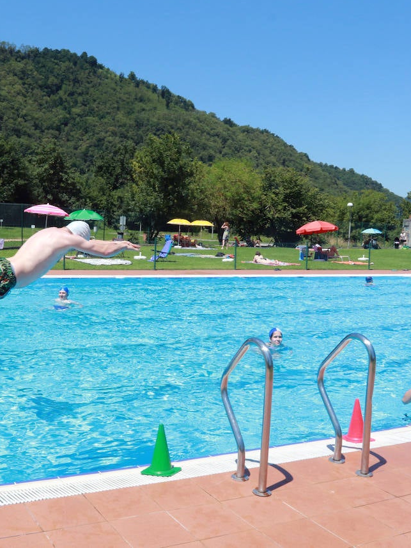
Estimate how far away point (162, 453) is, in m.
4.02
